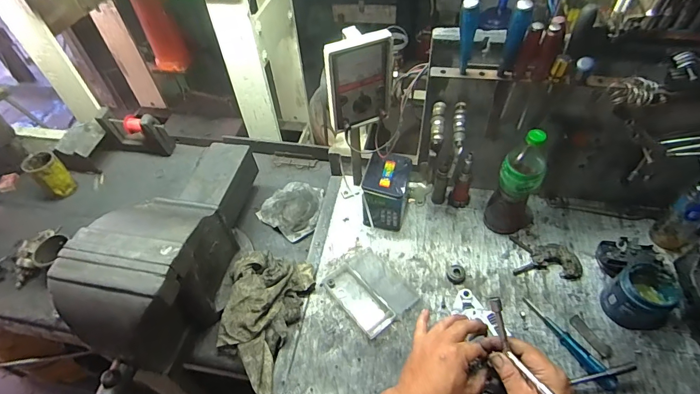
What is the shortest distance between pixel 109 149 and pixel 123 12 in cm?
46.0

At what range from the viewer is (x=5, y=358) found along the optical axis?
123.7 cm

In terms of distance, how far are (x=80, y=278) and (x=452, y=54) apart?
735 millimetres

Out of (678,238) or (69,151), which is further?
(69,151)

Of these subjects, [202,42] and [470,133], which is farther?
[202,42]

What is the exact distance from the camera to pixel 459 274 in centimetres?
82.5

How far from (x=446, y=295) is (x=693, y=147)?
20.83 inches

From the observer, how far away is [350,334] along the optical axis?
2.511 ft

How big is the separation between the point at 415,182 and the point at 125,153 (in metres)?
0.875

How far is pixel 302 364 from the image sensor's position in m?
0.734

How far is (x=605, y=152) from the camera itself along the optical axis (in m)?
0.826

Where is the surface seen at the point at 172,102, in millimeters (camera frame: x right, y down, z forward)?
(-1202, -637, 2609)

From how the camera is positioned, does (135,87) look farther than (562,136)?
Yes

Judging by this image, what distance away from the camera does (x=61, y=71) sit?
1258mm

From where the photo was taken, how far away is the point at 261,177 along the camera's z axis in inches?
43.49

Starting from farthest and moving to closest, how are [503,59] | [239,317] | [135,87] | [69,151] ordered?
[135,87] → [69,151] → [239,317] → [503,59]

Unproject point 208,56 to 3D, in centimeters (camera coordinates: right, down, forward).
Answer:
(-49.9, -49.3, 135.8)

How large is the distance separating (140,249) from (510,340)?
1.921ft

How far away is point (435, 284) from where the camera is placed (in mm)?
831

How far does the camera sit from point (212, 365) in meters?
0.783

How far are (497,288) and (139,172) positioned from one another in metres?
1.027

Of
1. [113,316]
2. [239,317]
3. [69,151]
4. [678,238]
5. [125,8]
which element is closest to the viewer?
[113,316]

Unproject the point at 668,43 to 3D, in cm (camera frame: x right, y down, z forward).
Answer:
(53.0, -25.5, 65.7)
